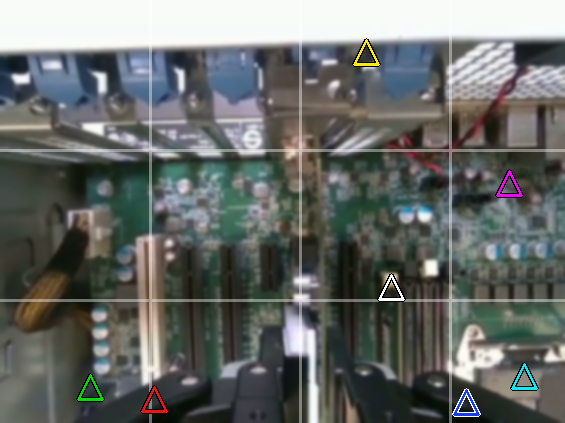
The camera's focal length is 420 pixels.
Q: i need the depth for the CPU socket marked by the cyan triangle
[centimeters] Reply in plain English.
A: The depth is 22.3cm.
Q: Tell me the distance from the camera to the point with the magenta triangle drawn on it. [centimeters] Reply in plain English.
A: 22.2cm from the camera.
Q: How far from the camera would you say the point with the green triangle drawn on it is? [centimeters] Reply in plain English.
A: I'd estimate 21.7cm.
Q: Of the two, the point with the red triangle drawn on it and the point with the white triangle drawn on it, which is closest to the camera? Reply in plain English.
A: The point with the red triangle drawn on it.
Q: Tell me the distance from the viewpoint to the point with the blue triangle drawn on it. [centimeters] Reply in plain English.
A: Its depth is about 9.3cm.
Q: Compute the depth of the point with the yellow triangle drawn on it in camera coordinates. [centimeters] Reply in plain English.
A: Close to 10.3cm.
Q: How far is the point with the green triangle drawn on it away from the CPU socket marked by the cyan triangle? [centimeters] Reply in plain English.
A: About 23.3cm apart.
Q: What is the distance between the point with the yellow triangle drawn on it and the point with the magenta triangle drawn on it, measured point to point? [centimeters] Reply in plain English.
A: 15.7cm or so.
